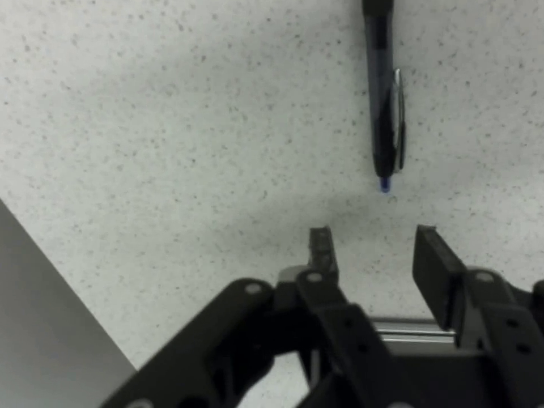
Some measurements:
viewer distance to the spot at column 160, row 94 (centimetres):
18.9
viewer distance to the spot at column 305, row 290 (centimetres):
11.9
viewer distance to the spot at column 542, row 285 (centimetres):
11.6
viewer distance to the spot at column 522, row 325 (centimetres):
9.3
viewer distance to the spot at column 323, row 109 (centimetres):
18.5
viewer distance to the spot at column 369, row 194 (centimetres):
20.8
